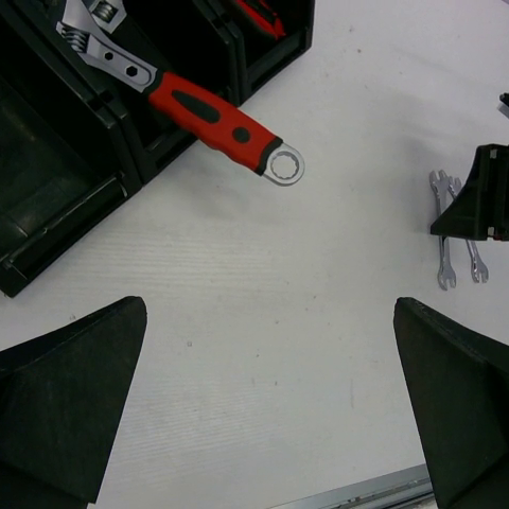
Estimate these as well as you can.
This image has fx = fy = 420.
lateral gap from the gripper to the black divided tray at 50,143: Left 17.2 cm
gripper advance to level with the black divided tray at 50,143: 18.4 cm
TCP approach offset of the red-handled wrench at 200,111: 19.5 cm
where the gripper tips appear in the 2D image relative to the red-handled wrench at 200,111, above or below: Below
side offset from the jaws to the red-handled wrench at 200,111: Left 5.6 cm
